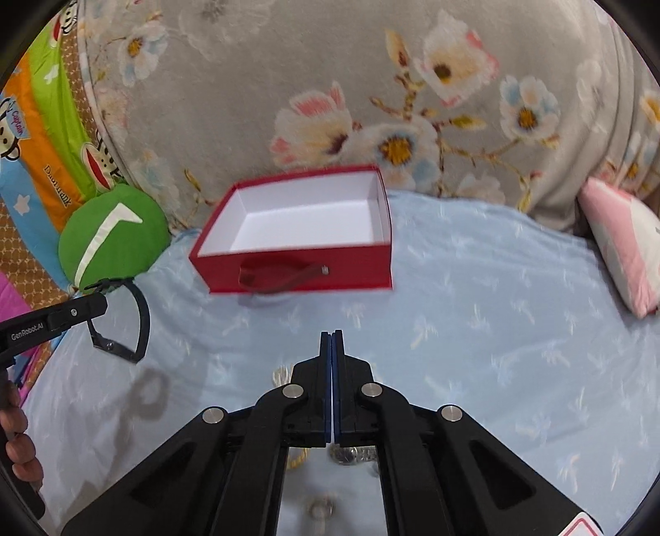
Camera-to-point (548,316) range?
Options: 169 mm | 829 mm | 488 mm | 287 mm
287 mm
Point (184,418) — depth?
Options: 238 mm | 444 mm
238 mm
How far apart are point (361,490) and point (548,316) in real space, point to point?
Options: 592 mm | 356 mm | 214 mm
356 mm
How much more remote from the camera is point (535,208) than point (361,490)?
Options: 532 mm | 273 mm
273 mm
